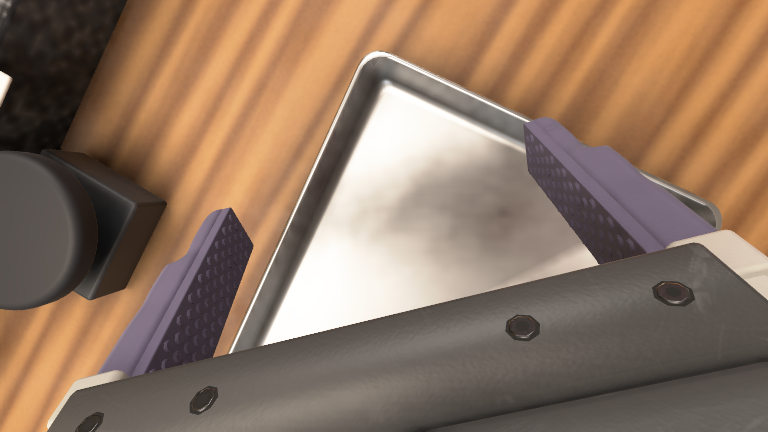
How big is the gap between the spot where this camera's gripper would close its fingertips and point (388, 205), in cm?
5.1

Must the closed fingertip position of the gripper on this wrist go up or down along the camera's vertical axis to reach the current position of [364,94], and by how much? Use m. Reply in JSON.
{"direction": "up", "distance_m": 0.047}

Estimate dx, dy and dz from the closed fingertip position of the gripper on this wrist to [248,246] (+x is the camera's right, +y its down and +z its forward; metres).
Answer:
(-0.051, 0.022, 0.005)

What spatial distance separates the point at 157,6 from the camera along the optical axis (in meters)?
0.210

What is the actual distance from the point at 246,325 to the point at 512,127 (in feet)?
0.488

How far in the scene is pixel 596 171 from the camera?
10.4 centimetres

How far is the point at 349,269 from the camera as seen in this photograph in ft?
0.680

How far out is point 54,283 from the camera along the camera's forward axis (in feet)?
0.546

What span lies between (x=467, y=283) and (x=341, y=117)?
10.1cm

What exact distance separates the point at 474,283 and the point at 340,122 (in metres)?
0.102

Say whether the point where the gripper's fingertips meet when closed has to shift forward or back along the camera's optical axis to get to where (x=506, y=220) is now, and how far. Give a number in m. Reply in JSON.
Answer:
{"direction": "forward", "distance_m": 0.045}

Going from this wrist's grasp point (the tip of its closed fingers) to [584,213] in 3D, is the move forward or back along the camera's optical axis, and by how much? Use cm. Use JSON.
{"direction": "back", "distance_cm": 4.7}

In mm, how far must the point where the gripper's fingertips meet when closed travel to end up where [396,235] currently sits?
56

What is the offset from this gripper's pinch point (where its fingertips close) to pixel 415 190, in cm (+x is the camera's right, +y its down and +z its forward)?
(1.8, -0.2, 4.9)

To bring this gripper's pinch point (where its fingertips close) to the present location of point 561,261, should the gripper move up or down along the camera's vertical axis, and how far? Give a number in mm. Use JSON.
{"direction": "down", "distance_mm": 32}

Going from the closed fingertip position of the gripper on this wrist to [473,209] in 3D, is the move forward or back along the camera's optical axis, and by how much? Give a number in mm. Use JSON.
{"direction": "forward", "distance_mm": 47}

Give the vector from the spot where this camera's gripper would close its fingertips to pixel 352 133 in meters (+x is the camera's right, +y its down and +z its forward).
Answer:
(-0.013, -0.030, 0.047)

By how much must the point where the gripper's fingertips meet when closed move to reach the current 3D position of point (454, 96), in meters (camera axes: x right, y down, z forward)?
(0.033, -0.041, 0.022)

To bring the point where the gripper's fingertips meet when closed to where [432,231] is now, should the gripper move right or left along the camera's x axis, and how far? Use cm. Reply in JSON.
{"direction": "right", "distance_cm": 2.6}

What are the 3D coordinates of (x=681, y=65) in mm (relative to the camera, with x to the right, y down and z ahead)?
(139, -70, 188)
